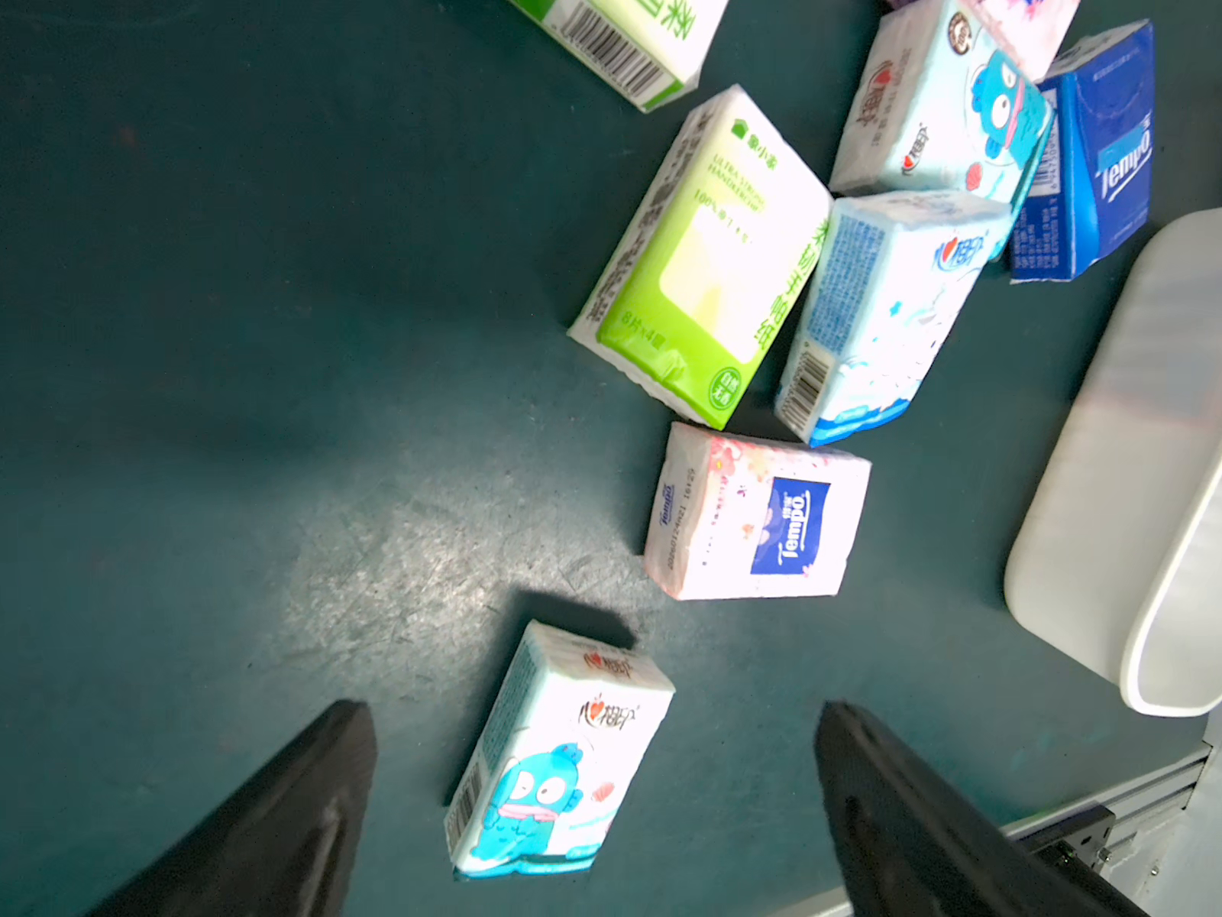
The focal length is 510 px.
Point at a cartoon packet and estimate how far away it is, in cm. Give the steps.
Pixel: (582, 701)
Opposite edges: (482, 735), (623, 797)
Size in the image = √((623 - 482)² + (797 - 735)²) = 154 px
Actual size ≈ 5.2 cm
Distance from the camera = focal length · actual size / size in the image = 510 · 5.2 / 154 = 17.2 cm
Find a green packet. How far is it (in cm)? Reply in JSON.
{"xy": [693, 297], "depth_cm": 13.8}
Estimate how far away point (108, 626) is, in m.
0.128
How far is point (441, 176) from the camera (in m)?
0.132
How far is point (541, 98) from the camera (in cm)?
13.7
